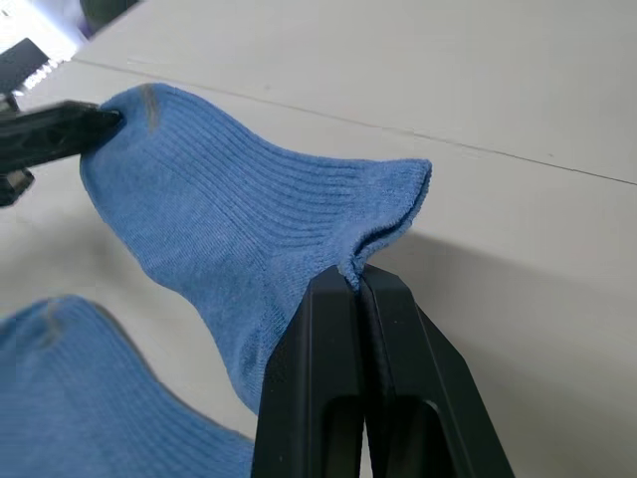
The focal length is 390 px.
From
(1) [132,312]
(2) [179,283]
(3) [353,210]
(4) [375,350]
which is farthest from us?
(1) [132,312]

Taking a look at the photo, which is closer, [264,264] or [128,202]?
[264,264]

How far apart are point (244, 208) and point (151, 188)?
66 millimetres

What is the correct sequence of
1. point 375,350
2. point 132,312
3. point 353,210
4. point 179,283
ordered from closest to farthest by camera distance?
1. point 375,350
2. point 353,210
3. point 179,283
4. point 132,312

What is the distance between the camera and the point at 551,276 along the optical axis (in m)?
0.157

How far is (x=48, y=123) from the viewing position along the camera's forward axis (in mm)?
216

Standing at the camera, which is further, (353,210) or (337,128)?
(337,128)

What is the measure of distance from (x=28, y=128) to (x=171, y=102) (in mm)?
89

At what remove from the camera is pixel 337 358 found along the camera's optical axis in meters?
0.061

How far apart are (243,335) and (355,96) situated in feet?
0.627

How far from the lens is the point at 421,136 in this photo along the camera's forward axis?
0.223 metres

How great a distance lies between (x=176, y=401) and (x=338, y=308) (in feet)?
0.484

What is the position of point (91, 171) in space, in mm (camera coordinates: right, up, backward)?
(-129, 39, -220)

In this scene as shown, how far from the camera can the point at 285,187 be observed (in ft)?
0.481

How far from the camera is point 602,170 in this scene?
0.177m

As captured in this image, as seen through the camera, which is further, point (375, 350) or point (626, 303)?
point (626, 303)

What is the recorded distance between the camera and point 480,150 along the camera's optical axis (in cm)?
20.4

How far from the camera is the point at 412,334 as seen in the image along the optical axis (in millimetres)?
66

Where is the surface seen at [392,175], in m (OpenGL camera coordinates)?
(0.022, 0.018, -0.111)

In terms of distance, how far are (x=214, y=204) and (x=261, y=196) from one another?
0.085 feet

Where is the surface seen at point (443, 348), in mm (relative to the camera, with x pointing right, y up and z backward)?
(21, -18, -65)

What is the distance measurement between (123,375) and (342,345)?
7.10 inches

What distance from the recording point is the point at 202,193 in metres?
0.174
